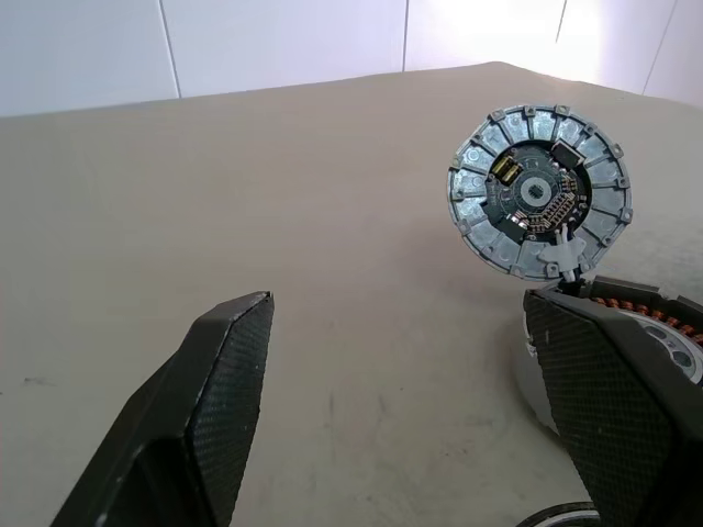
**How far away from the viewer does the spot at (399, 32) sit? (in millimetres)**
approximately 743 mm

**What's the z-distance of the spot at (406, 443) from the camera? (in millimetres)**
approximately 169 mm

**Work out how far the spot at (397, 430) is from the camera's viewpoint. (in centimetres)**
approximately 17 cm

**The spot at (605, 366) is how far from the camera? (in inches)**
approximately 3 in

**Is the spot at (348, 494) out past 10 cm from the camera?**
yep

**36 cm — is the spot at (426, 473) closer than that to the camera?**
yep

